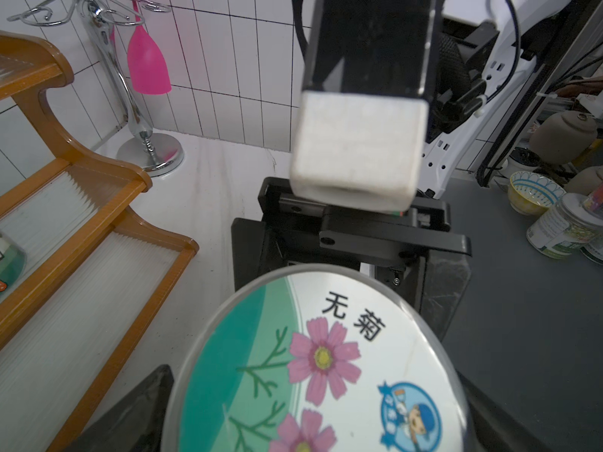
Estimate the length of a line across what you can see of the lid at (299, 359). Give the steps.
Real size ≈ 7.0 cm
Edge pixels: (187, 359), (448, 359)
Apparent size = 448 - 187 = 261 px
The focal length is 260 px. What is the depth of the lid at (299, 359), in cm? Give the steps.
Depth = focal length * real size / apparent size = 260 * 7.0 / 261 = 7.0 cm
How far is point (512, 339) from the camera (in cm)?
42.0
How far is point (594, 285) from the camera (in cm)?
50.1
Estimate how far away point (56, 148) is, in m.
0.356
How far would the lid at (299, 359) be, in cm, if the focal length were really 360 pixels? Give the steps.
Depth = focal length * real size / apparent size = 360 * 7.0 / 261 = 9.7 cm
